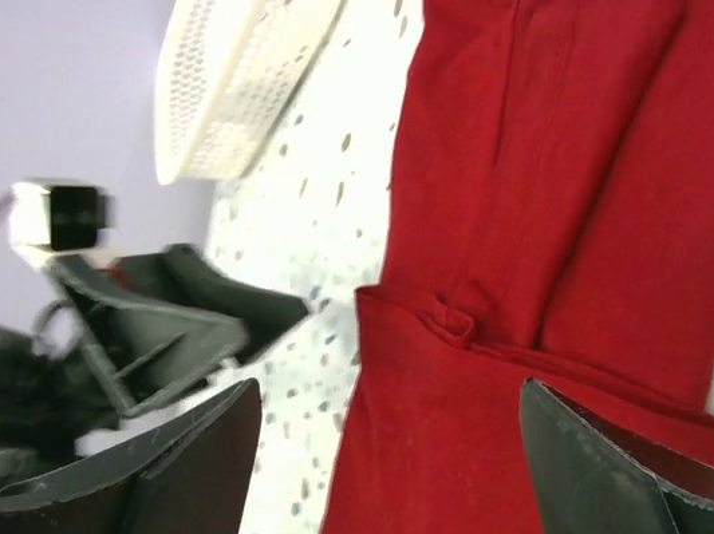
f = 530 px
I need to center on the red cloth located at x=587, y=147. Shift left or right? Right, no doubt.
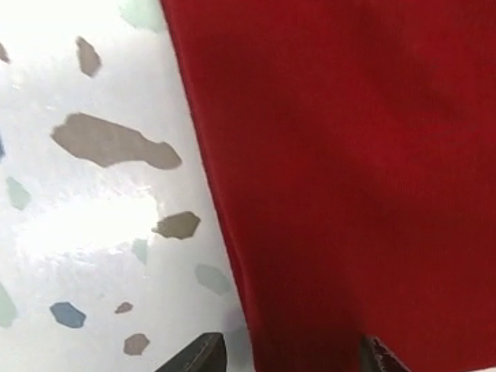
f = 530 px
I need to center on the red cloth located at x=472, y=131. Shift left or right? Right, no doubt.
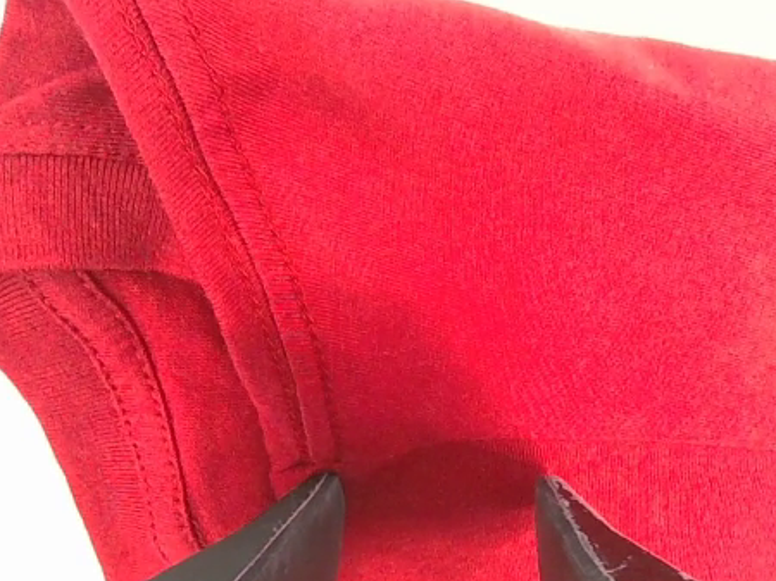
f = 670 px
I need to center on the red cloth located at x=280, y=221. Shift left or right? Left, no doubt.
